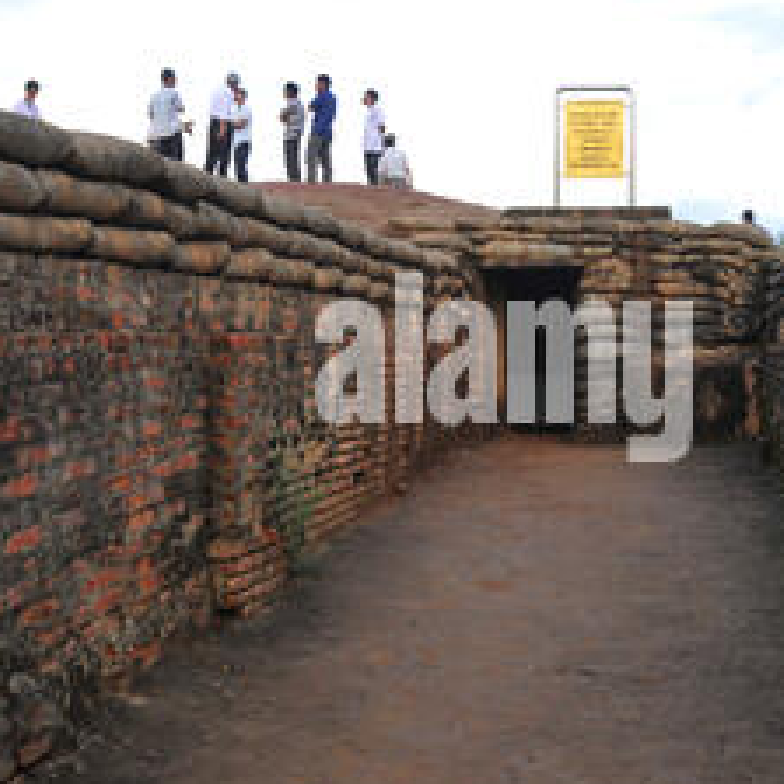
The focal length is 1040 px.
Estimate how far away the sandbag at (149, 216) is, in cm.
463.7
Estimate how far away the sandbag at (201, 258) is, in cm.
523.0
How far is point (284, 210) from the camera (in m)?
6.479
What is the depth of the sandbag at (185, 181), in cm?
502.1
